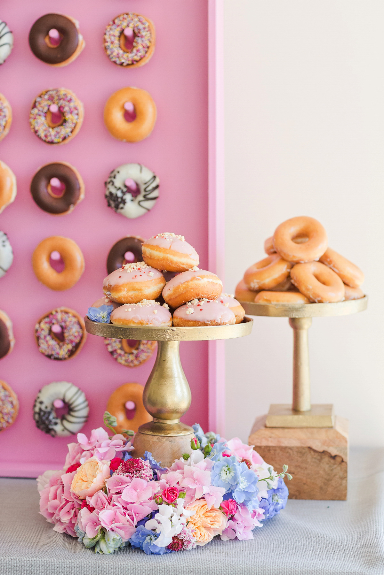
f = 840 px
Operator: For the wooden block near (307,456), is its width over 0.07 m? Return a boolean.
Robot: True
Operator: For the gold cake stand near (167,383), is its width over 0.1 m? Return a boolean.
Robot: True
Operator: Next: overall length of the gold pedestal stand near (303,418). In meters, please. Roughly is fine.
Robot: close to 0.30 m
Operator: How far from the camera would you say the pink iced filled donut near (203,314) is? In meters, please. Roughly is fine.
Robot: About 1.13 m.
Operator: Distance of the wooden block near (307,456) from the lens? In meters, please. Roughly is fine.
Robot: Approximately 1.30 m.
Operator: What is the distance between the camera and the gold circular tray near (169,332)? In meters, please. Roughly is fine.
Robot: It's 1.12 m away.
